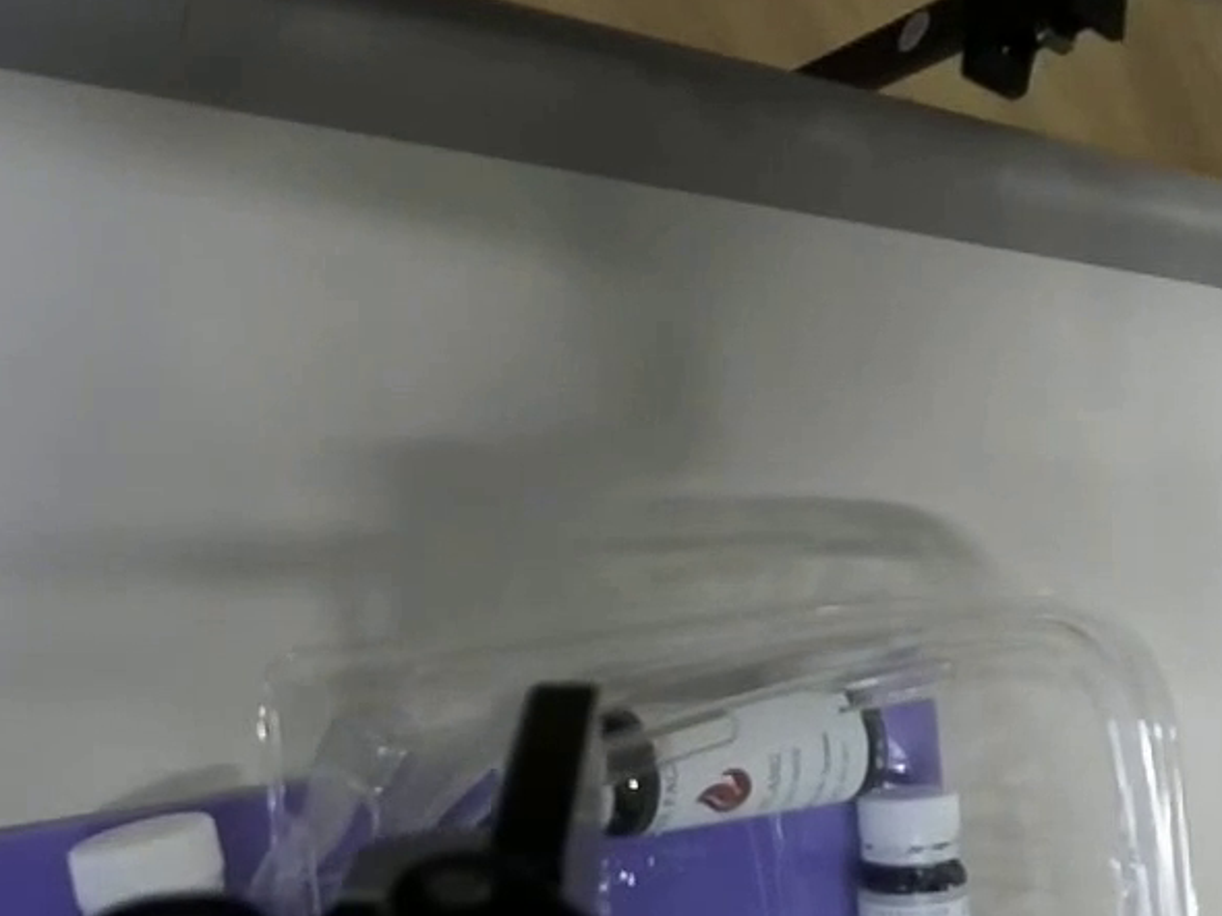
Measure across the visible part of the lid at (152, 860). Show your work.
Real size ≈ 2.2 cm
Opposite edges: (72, 876), (220, 848)
Apparent size = √((220 - 72)² + (876 - 848)²) = 151 px
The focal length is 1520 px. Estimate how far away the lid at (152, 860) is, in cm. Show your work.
Depth = focal length × real size / apparent size = 1520 × 2.2 / 151 = 22.1 cm
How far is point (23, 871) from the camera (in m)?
0.238
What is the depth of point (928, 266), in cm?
35.5
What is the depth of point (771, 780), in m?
0.294
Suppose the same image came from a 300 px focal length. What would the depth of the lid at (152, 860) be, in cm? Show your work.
Depth = focal length × real size / apparent size = 300 × 2.2 / 151 = 4.4 cm
